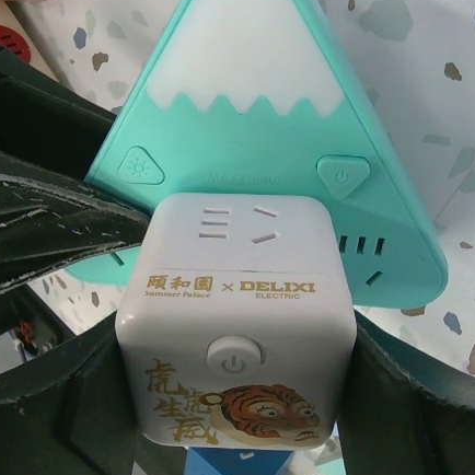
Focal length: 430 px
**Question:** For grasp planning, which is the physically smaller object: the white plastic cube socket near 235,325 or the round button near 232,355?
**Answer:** round button

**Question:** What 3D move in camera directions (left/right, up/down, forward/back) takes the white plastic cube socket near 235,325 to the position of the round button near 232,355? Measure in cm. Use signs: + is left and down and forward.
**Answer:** (0.1, 0.7, 0.3)

